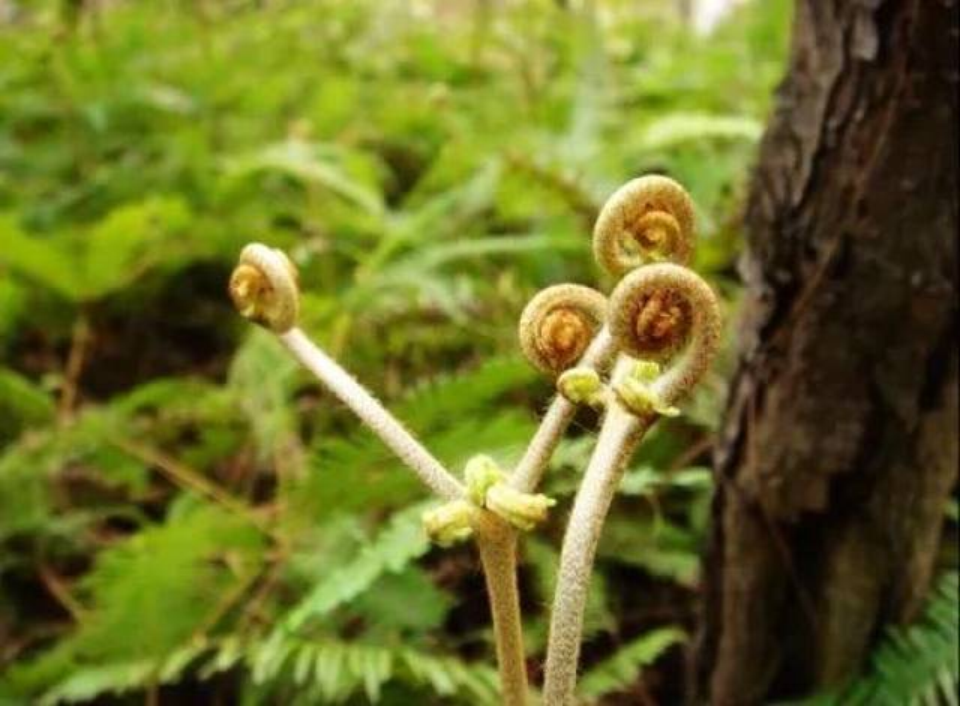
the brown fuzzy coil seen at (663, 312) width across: 0.4 inches.
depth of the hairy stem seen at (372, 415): 7.6 inches.
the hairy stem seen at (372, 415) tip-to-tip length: 1.0 inches.
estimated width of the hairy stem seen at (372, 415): 0.1 inches.
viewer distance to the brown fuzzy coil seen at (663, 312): 7.0 inches.
